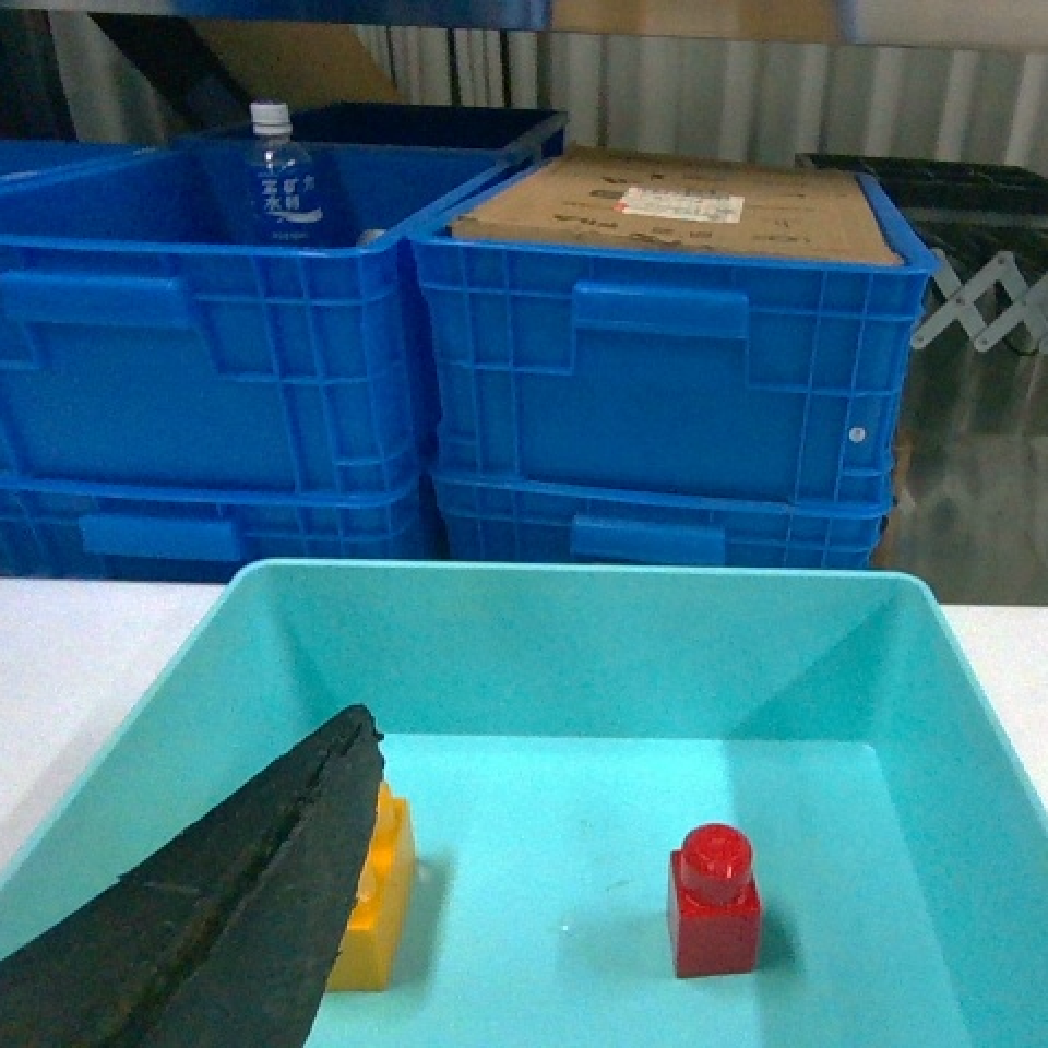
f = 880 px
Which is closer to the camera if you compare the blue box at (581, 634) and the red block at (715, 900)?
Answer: red block
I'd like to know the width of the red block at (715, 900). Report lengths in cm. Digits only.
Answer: 3.2
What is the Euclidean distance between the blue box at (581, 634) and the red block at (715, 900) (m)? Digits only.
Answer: 0.144
